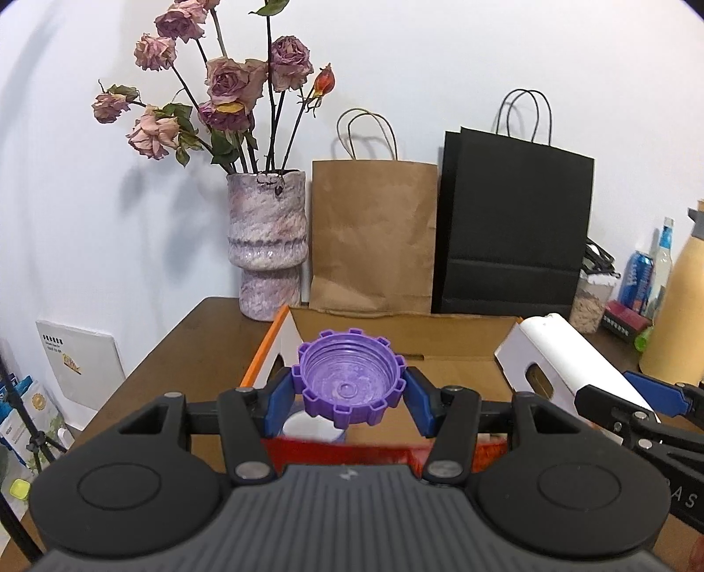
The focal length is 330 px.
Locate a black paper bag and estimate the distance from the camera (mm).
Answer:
[515, 224], 450 mm

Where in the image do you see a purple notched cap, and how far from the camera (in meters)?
[350,378], 0.153 meters

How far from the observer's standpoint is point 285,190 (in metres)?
0.455

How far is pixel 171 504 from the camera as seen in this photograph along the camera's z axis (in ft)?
0.142

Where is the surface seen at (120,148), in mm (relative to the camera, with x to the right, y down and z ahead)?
(-497, -315, 530)

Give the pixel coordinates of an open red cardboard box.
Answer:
[398, 334]

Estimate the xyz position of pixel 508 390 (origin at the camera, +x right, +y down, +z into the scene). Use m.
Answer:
(0.205, 0.126, 0.376)

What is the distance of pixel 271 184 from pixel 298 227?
0.082 metres

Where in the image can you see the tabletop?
[193, 352]

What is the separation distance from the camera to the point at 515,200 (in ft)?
1.439

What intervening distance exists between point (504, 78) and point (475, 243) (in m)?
0.329

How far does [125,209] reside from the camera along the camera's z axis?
0.583 metres

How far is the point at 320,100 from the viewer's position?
11.93 inches

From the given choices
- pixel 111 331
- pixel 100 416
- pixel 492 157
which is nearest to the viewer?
pixel 100 416

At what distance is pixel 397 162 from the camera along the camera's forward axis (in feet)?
1.580

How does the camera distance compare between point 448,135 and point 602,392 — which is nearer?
point 602,392

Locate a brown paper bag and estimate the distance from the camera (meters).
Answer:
(374, 237), 0.515 meters

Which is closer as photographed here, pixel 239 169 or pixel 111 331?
pixel 239 169

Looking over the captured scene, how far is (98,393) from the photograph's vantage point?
79.0 cm

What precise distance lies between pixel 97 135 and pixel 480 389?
2.939ft

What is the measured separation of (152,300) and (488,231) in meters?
0.707

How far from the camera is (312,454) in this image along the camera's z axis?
0.222 m
